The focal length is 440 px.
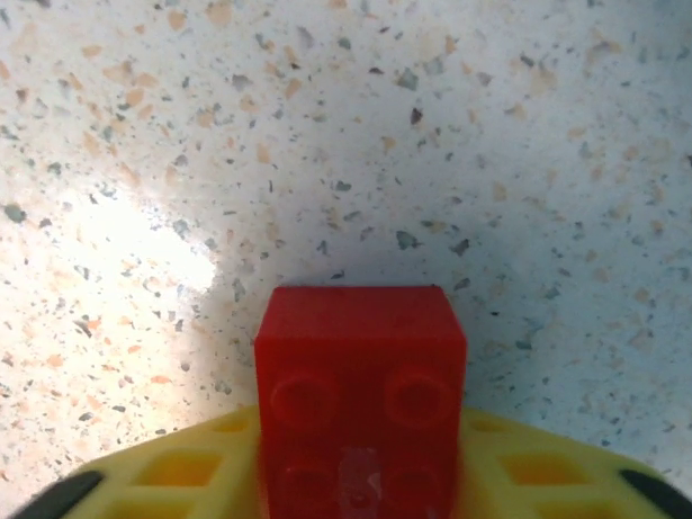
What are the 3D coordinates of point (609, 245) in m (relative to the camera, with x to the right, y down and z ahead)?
(0.047, -0.002, 0.078)

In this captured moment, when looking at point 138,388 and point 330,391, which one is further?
point 138,388

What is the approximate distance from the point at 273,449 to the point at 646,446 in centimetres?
8.0

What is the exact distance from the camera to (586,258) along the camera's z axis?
0.259 feet

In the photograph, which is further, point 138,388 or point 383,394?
point 138,388

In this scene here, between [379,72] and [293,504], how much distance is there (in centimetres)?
7.2

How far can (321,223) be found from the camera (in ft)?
0.257

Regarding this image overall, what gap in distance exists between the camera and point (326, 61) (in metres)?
0.069

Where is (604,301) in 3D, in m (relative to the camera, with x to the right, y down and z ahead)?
(0.049, 0.008, 0.082)

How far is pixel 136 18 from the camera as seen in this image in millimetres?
68

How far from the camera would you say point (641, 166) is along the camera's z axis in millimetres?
73

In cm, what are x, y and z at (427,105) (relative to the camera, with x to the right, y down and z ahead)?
(1.3, -2.5, 7.1)

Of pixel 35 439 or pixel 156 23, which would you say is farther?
pixel 35 439

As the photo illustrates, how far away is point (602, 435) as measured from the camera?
0.301 feet

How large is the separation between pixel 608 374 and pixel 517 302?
0.085 feet

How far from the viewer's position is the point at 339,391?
6.7cm

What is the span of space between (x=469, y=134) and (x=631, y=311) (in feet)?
0.153

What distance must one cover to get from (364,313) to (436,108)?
35 mm

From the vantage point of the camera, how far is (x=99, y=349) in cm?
8.8

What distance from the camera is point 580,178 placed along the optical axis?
74 mm

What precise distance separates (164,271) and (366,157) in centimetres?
4.3
